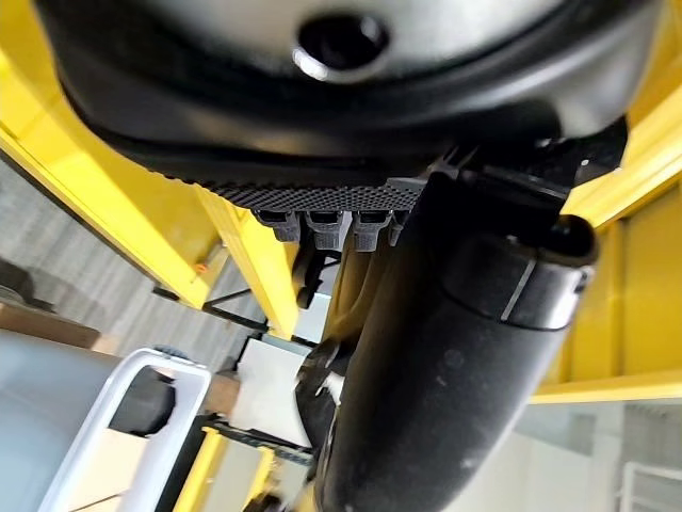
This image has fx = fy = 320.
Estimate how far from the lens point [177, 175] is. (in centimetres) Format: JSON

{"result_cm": 7.1}

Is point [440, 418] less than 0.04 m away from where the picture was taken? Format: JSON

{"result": false}

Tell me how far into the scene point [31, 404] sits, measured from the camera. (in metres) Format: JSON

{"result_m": 0.534}

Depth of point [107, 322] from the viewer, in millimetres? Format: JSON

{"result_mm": 1114}

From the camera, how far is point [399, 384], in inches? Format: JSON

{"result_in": 3.1}

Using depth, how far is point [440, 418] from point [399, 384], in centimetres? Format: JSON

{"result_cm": 1.2}

